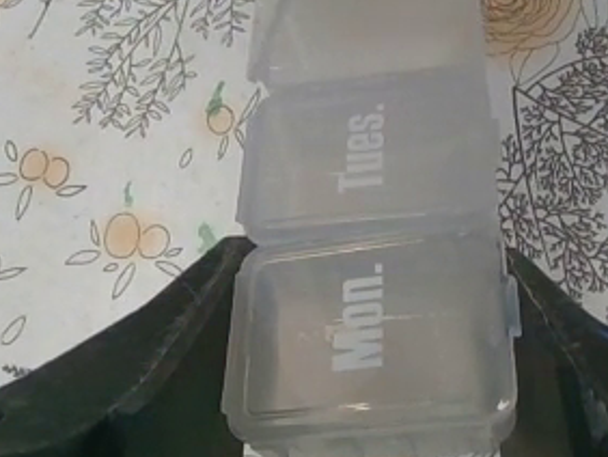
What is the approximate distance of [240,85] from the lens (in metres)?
0.243

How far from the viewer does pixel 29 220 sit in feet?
0.835

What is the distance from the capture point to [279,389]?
11.2 centimetres

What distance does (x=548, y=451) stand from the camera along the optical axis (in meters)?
0.094

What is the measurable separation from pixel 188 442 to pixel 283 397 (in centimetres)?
1.5

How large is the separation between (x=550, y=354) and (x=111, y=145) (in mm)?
182

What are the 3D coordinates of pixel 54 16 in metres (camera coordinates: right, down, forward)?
(-0.076, -0.065, 0.262)

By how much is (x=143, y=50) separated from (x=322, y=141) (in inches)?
5.46

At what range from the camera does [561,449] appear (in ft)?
0.287

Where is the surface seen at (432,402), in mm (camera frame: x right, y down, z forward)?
(16, 21, 106)

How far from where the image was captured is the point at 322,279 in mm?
117

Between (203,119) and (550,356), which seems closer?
(550,356)

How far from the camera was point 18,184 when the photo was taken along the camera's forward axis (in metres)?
0.257

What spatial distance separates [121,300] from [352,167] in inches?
5.26

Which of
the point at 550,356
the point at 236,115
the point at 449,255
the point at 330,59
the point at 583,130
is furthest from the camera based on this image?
the point at 236,115

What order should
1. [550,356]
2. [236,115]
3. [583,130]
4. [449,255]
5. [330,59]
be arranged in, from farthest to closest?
[236,115], [583,130], [330,59], [449,255], [550,356]

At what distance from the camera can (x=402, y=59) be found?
0.135 meters

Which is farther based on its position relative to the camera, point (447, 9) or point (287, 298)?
point (447, 9)

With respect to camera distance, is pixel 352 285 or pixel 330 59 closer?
pixel 352 285

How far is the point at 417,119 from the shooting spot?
0.128 metres

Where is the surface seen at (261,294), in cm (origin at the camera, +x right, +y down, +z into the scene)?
(-0.6, 0.9, 11.9)

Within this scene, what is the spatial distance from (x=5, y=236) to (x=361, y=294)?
17.0 cm
